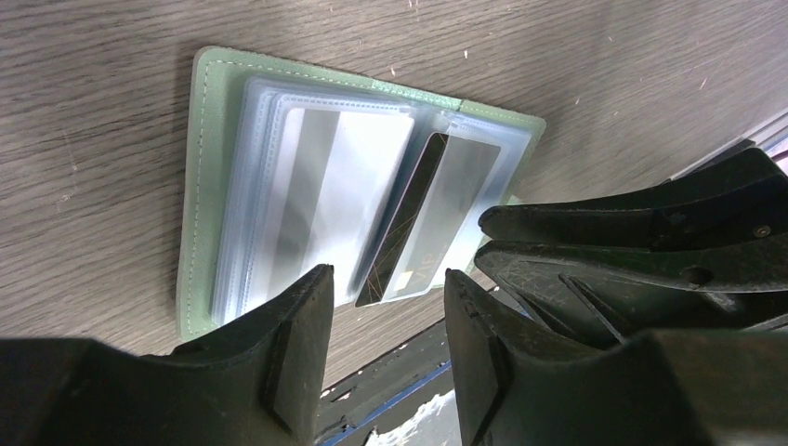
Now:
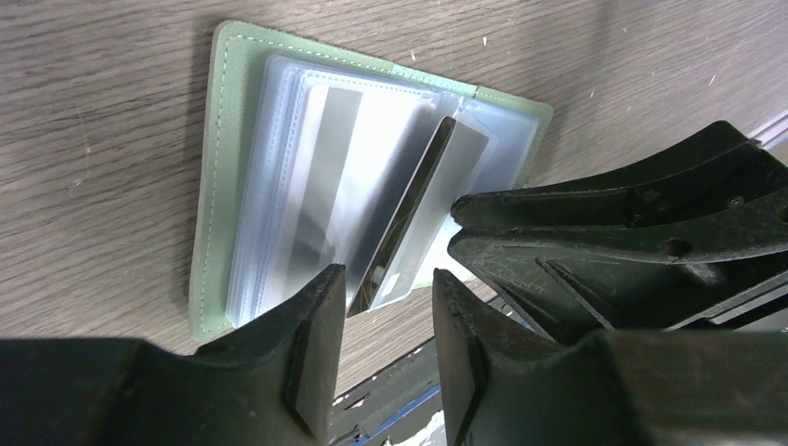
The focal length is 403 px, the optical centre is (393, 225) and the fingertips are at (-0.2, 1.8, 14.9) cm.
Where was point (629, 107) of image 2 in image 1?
[616, 112]
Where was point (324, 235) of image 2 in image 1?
[306, 243]
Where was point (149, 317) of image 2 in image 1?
[137, 319]
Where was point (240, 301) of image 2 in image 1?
[225, 303]
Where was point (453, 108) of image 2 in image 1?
[433, 122]
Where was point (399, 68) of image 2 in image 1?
[378, 83]
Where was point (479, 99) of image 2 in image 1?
[465, 113]
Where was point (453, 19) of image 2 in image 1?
[432, 34]
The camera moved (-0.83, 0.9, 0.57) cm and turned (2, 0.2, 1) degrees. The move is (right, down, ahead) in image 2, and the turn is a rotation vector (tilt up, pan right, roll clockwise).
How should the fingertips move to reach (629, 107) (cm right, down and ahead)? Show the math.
In image 1: (616, 112)
Lens distortion: small
With the camera's turn undone = (616, 112) rotated by (-2, -0.2, -1) degrees = (610, 123)
Shift in x = 610 − 629 = -19 px
Pixels from centre = 610 − 393 = 217 px
Depth = (focal length × move right − pixels from centre × move ahead) ÷ shift = (403 × (-0.83) − 217 × 0.57) ÷ (-19) = (-334.49 − 123.69) ÷ (-19) = -458.18 ÷ (-19) = 24.1 cm
Right of the camera ≈ 14.3 cm
Down from the camera ≈ -7.2 cm
Offset = (right, down, depth) − fingertips = (14.3, -7.2, 24.1) − (-0.2, 1.8, 14.9) = (14.5, -9.0, 9.2) cm
Between the fingers? no
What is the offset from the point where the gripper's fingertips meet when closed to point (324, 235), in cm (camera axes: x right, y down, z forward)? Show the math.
In image 1: (306, 243)
Lens distortion: small
With the camera's turn undone = (306, 243) rotated by (-2, -0.2, -1) degrees = (305, 259)
Shift in y = 259 − 235 = 24 px
Pixels from centre = 259 − 225 = 34 px
Depth = (focal length × move down − pixels from centre × move ahead) ÷ shift = (403 × 0.9 − 34 × 0.57) ÷ 24 = (362.7 − 19.38) ÷ 24 = 343.32 ÷ 24 = 14.3 cm
Right of the camera = (x − centre x) × depth ÷ focal length = (324 − 393) × 14.3 ÷ 403 = -2.4 cm
Down from the camera = (y − centre y) × depth ÷ focal length = (235 − 225) × 14.3 ÷ 403 = 0.4 cm
Offset = (right, down, depth) − fingertips = (-2.4, 0.4, 14.3) − (-0.2, 1.8, 14.9) = (-2.2, -1.4, -0.6) cm
Between the fingers? maybe
